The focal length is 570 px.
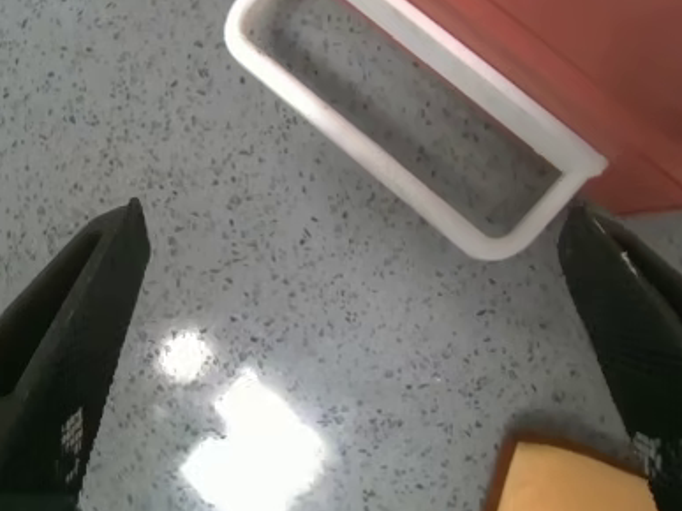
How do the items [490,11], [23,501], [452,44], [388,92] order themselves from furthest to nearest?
[388,92], [452,44], [490,11], [23,501]

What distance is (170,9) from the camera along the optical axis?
10.69 inches

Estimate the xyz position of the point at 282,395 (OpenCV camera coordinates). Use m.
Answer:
(-0.027, 0.066, 0.269)

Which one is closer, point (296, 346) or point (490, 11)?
point (490, 11)

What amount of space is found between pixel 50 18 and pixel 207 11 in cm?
8.1

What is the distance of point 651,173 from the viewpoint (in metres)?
0.186

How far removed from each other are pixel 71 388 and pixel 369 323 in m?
0.189

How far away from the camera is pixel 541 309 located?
260mm

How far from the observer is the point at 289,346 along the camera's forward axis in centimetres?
26.8

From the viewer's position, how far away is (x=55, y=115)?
27.6 centimetres

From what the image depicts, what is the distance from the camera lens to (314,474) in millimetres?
268

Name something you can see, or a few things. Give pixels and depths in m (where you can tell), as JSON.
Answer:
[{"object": "drawer", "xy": [596, 30], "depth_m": 0.187}, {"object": "handle", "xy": [402, 147]}]

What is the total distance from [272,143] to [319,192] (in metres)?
0.033

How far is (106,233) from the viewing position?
0.343 ft

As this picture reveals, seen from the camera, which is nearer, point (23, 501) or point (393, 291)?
point (23, 501)

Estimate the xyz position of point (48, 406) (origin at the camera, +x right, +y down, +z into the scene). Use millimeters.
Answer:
(-40, 21, 77)

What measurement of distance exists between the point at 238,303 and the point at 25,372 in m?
0.194

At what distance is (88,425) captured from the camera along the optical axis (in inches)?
3.55
